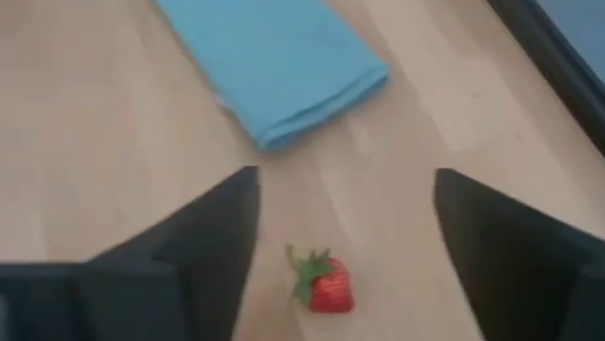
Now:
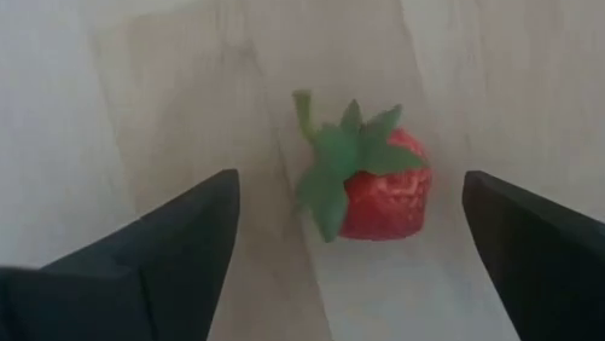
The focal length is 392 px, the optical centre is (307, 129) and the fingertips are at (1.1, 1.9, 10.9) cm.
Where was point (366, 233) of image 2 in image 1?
[322, 307]
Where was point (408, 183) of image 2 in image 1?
[336, 278]
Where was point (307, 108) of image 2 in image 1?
[292, 253]
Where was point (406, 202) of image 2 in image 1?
[335, 287]
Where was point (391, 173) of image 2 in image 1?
[328, 277]
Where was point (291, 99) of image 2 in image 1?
[284, 250]
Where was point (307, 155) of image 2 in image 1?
[295, 277]
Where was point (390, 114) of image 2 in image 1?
[326, 252]
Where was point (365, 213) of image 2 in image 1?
[319, 294]
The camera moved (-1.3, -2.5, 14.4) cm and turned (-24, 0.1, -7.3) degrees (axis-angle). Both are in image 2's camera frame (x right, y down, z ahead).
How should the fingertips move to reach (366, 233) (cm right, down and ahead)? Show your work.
In image 1: (322, 307)
Lens distortion: small
Without the rotation = (322, 307) rotated by (24, -0.1, 7.3) degrees = (309, 133)
Parallax in y = 133 - 233 = -100 px
Pixels from centre = 133 - 129 = 4 px
Depth = (focal length × move down - pixels from centre × move ahead) / parallax = (392 × (-2.5) - 4 × 14.4) / (-100) = (-980 - 57.6) / (-100) = -1037.6 / (-100) = 10.4 cm
Right of the camera = (x - centre x) × depth / focal length = (366 - 307) × 10.4 / 392 = 1.6 cm
Down from the camera = (y - centre y) × depth / focal length = (233 - 129) × 10.4 / 392 = 2.8 cm
Offset = (right, down, depth) - fingertips = (1.6, 2.8, 10.4) - (1.1, 1.9, 10.9) = (0.5, 0.9, -0.5) cm
Between the fingers? yes
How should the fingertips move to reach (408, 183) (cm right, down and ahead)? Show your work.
In image 1: (336, 278)
Lens distortion: small
Without the rotation = (336, 278) rotated by (24, -0.1, 7.3) degrees = (326, 110)
Parallax in x = 326 - 408 = -82 px
Pixels from centre = 326 - 307 = 19 px
Depth = (focal length × move right - pixels from centre × move ahead) / parallax = (392 × (-1.3) - 19 × 14.4) / (-82) = (-509.6 - 273.6) / (-82) = -783.2 / (-82) = 9.6 cm
Right of the camera = (x - centre x) × depth / focal length = (408 - 307) × 9.6 / 392 = 2.5 cm
Down from the camera = (y - centre y) × depth / focal length = (183 - 129) × 9.6 / 392 = 1.3 cm
Offset = (right, down, depth) - fingertips = (2.5, 1.3, 9.6) - (1.1, 1.9, 10.9) = (1.4, -0.6, -1.3) cm
Between the fingers? yes
